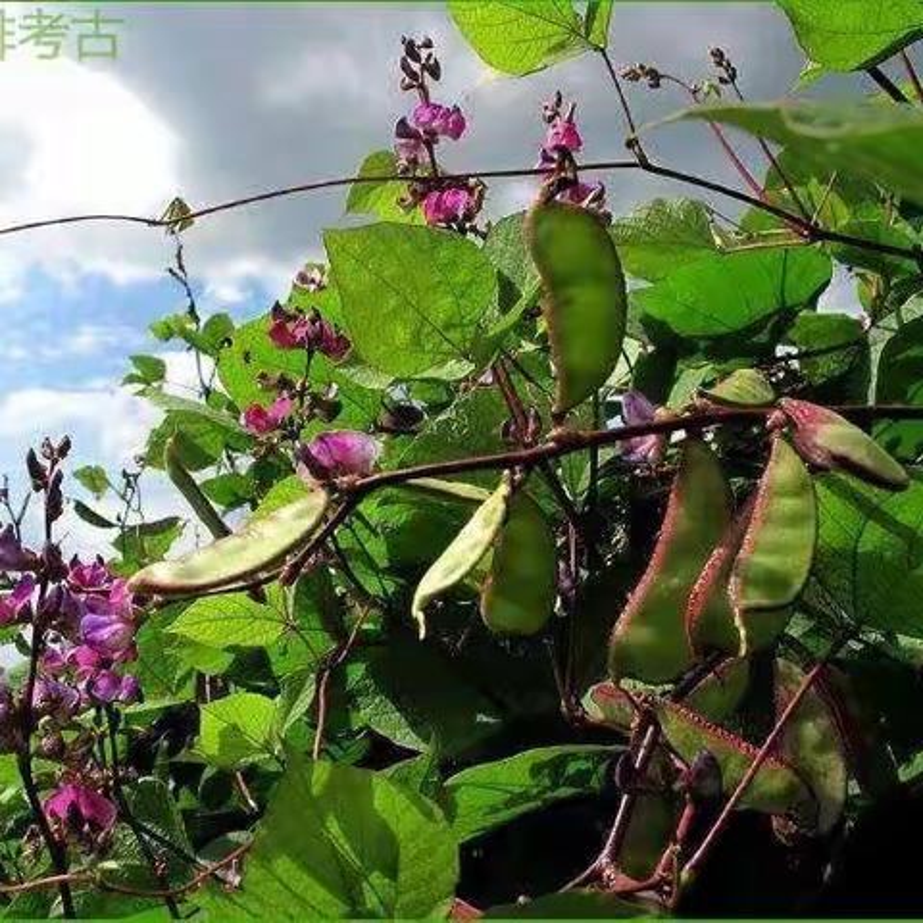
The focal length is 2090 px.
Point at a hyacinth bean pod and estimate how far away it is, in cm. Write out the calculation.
Position in the image: (672, 573)
Opposite edges: (637, 677), (712, 452)
Size in the image = √((712 - 637)² + (677 - 452)²) = 237 px
Physical size ≈ 6.7 cm
Depth = focal length × physical size / size in the image = 2090 × 6.7 / 237 = 59.1 cm
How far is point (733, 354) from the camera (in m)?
0.870
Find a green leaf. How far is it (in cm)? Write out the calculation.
Position in the image: (345, 852)
Opposite edges: (212, 895), (454, 843)
Size in the image = √((454 - 212)² + (895 - 843)²) = 248 px
Physical size ≈ 6.9 cm
Depth = focal length × physical size / size in the image = 2090 × 6.9 / 248 = 58.1 cm
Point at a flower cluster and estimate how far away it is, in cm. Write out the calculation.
Position in the image: (425, 143)
Opposite edges: (410, 39), (449, 225)
Size in the image = √((449 - 410)² + (225 - 39)²) = 190 px
Physical size ≈ 9.4 cm
Depth = focal length × physical size / size in the image = 2090 × 9.4 / 190 = 103.4 cm
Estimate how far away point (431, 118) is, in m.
1.034
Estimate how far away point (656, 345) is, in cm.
86.9
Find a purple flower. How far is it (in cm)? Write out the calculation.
Position in the image: (337, 454)
Opposite edges: (299, 462), (379, 447)
Size in the image = √((379 - 299)² + (462 - 447)²) = 81 px
Physical size ≈ 2.8 cm
Depth = focal length × physical size / size in the image = 2090 × 2.8 / 81 = 72.2 cm
